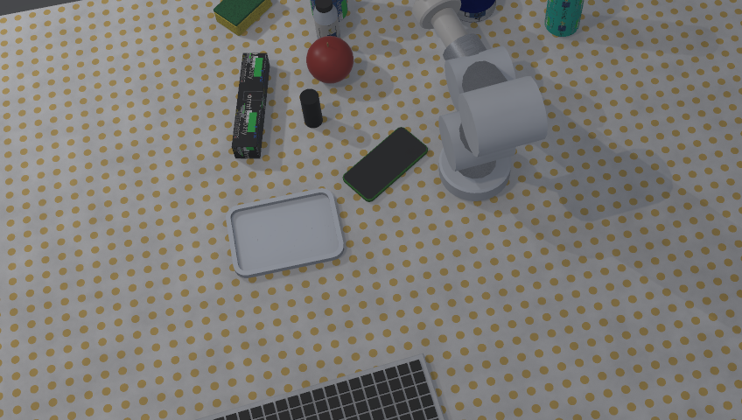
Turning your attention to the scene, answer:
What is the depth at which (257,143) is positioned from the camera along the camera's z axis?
1.746m

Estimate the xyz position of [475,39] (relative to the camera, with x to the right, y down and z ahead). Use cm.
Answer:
(17.6, -28.7, 175.2)

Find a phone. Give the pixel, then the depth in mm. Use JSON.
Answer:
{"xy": [385, 164], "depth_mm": 1745}

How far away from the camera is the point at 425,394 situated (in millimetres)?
1546

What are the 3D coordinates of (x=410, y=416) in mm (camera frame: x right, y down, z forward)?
(59, 304, 1528)

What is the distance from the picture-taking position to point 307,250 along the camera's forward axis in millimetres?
1682

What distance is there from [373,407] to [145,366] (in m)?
0.362

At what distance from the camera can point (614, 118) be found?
1772 millimetres

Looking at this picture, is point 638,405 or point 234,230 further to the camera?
point 234,230

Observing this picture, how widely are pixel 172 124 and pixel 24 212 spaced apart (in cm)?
28.9

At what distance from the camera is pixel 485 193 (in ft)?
5.540

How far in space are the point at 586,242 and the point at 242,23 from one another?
2.397 ft

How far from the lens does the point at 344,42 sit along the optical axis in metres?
1.801

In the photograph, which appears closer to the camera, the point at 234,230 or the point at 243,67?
the point at 234,230

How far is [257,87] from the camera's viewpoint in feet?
5.894

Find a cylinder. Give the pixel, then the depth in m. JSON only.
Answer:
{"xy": [311, 108], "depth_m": 1.742}

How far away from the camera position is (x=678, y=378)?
1.551 metres

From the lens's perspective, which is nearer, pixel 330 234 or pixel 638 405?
pixel 638 405

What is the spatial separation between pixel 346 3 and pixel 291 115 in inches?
9.70
